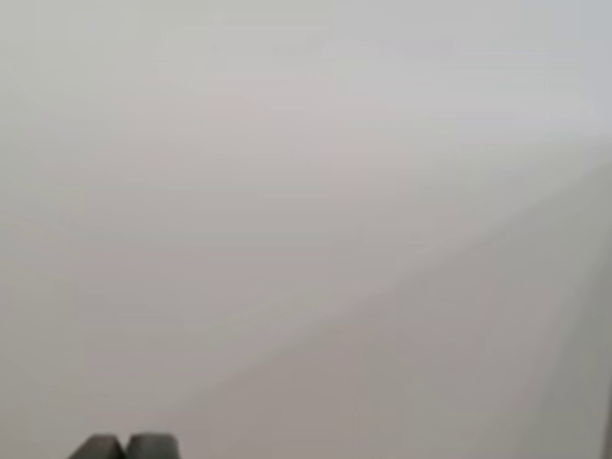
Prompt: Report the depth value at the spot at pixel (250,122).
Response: 20.7 in.

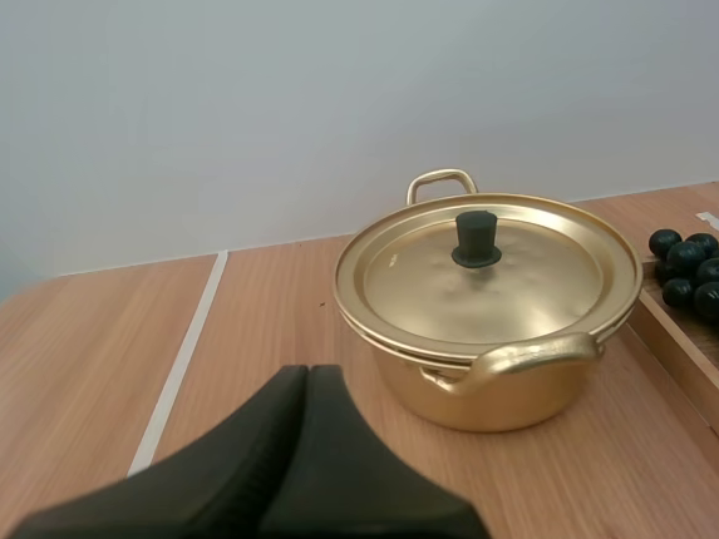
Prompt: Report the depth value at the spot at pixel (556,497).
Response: 9.1 in.

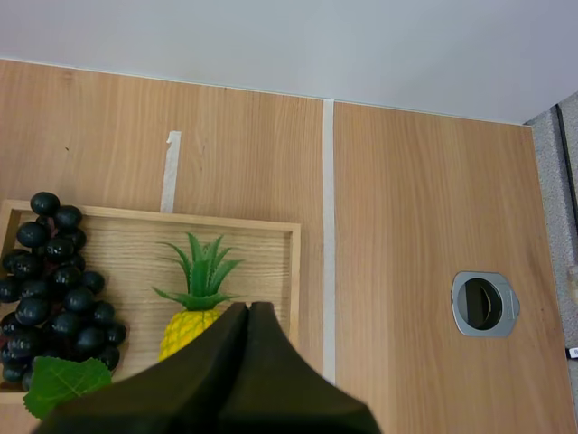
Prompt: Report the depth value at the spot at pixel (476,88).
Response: 14.7 in.

